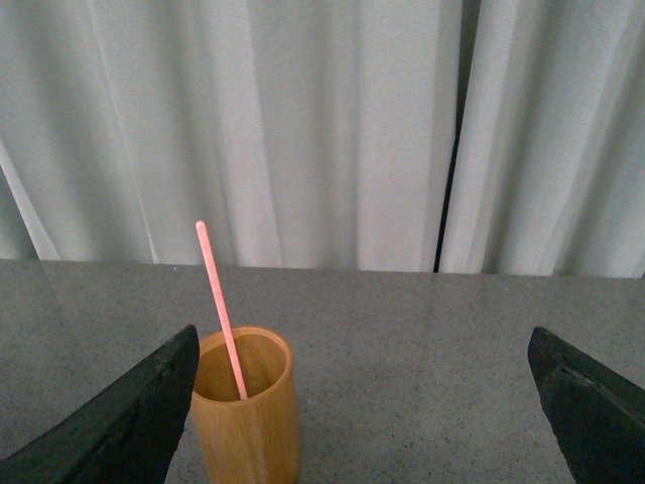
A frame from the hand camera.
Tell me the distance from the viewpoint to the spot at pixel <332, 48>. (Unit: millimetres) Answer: 493 mm, roughly.
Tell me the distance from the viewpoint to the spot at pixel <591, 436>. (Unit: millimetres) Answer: 78 mm, roughly.
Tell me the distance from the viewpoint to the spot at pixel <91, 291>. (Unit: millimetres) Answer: 591 mm, roughly.
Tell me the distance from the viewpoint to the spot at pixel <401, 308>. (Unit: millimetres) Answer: 544 mm, roughly.
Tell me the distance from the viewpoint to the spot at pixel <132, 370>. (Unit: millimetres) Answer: 82 mm, roughly.
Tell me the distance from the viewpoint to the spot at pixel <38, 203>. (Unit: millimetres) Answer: 619 mm, roughly.
